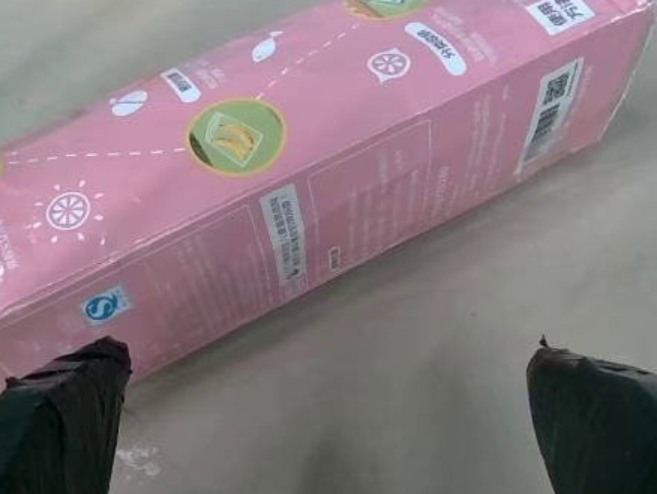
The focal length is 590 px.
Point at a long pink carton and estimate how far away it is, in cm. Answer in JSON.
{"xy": [234, 180], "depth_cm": 13.1}
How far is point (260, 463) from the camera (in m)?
0.14
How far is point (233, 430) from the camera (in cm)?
14.3
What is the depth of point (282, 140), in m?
0.13
